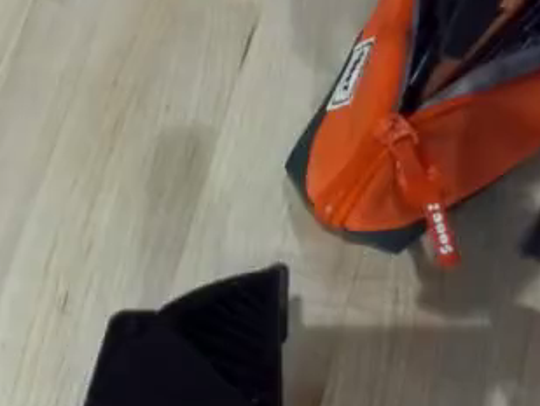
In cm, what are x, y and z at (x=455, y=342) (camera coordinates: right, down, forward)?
(9.2, 6.9, 30.9)

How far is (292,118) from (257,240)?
2.83 inches

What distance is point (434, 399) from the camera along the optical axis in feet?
0.990

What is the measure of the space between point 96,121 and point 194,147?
6.0 centimetres

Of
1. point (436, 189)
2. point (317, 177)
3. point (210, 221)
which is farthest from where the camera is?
point (210, 221)

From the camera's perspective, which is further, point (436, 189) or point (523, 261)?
point (523, 261)

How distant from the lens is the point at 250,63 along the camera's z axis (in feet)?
1.209

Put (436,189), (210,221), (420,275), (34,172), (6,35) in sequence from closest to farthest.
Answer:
(436,189) → (420,275) → (210,221) → (34,172) → (6,35)

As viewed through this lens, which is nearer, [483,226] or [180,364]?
[180,364]

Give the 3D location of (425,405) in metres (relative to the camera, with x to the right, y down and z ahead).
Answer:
(0.076, 0.098, 0.302)

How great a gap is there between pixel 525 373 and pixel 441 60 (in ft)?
0.515

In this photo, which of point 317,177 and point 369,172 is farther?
point 317,177

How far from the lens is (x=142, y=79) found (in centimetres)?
37.5

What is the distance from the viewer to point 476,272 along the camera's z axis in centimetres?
31.8

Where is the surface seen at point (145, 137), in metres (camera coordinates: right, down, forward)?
(-0.069, -0.036, 0.363)

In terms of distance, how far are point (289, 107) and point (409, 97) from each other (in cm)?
11.4

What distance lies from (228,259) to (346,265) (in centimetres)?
6.3

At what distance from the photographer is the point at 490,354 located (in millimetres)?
305

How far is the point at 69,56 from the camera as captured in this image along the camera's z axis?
38.5 cm

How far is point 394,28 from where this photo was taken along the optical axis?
258 mm

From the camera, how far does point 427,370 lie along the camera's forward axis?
0.307 metres

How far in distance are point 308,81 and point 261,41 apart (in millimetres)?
38

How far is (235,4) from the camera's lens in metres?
0.382
